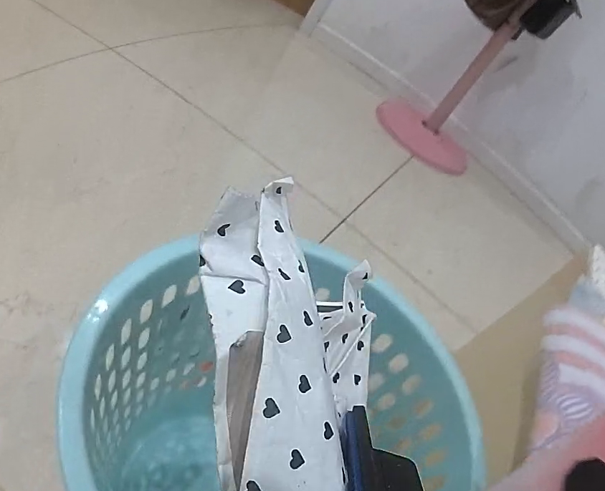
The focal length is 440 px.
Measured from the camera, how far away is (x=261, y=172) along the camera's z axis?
93.4 cm

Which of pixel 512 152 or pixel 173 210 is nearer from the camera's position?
pixel 173 210

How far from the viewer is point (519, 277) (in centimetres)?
116.3

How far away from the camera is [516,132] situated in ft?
4.90

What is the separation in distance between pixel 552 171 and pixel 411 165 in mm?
649

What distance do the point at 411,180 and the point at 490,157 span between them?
57.3cm

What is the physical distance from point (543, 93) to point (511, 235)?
1.888 ft

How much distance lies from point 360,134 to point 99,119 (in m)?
0.73

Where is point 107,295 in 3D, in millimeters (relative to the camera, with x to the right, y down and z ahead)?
(-106, 24, 223)

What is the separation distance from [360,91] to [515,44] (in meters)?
0.60

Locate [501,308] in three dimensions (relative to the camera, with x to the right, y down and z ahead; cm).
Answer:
(49.4, 14.7, 101.5)

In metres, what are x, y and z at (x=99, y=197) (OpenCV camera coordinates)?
(-0.345, -0.092, 0.701)

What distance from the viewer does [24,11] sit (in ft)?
3.36

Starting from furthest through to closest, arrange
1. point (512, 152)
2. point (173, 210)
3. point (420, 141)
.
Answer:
point (512, 152) > point (420, 141) > point (173, 210)

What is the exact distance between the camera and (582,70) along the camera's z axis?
1258 millimetres

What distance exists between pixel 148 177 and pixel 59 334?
0.36m

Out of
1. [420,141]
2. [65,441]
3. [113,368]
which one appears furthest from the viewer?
[420,141]

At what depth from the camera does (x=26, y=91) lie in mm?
795

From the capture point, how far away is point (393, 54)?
5.253 feet

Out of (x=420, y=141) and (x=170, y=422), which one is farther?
(x=420, y=141)

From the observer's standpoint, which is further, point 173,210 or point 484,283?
point 484,283

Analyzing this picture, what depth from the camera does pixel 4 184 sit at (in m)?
0.63

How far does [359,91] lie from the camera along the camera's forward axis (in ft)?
4.91
